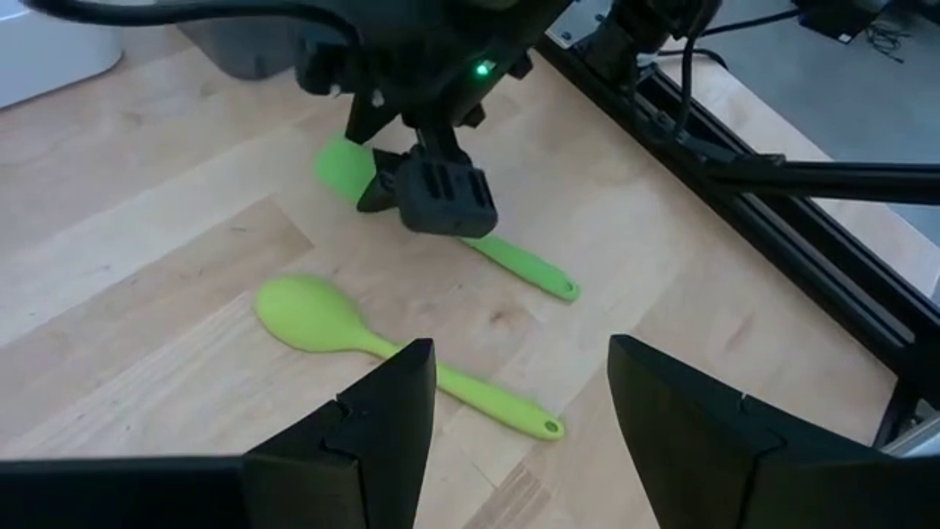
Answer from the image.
Prompt: If this image were shown on a transparent display and viewed from its back, is the spatula at [517, 263] to the left or right of the spoon at [317, 315]?
Response: left

Prompt: If the spatula at [517, 263] were mistakenly moved to exactly where the spoon at [317, 315] is, would it shift to the right or left?
Response: left

